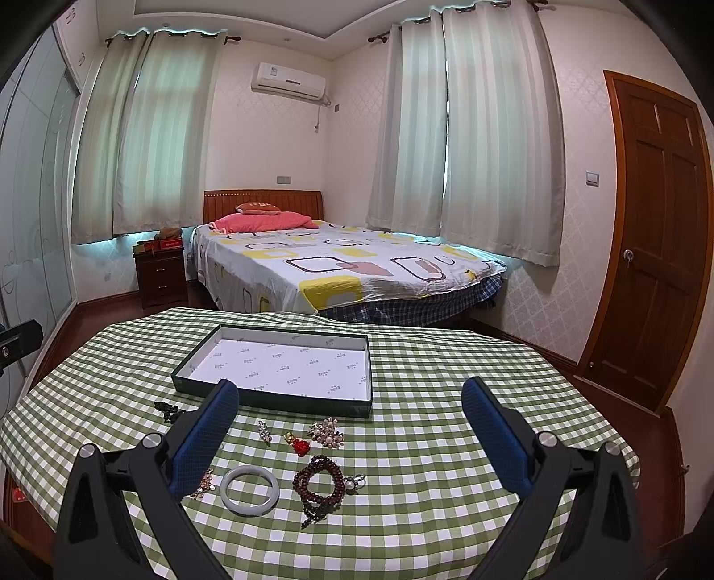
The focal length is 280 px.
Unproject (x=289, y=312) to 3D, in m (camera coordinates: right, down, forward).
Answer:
(-0.158, 0.016, 0.738)

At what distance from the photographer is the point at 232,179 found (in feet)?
7.64

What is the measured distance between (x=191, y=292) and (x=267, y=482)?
7.857ft

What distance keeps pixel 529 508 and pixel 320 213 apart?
126.49 inches

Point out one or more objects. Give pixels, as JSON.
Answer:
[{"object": "pale jade-like bangle", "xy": [249, 490]}]

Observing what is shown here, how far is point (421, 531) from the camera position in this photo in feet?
0.67

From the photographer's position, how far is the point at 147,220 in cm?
184.8

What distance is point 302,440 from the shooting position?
31.9 cm

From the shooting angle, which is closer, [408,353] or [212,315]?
[408,353]

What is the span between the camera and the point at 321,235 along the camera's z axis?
191.1cm

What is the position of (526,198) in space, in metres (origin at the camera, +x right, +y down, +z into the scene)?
(1.077, -0.652, 1.292)

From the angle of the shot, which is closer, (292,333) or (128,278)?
(292,333)

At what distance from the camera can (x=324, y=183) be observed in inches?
115.56

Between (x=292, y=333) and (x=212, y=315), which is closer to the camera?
(x=292, y=333)

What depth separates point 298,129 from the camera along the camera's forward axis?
8.392 ft

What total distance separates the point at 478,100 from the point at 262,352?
2.00 metres

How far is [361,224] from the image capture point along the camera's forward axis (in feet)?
8.47

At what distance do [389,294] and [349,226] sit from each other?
1919 millimetres
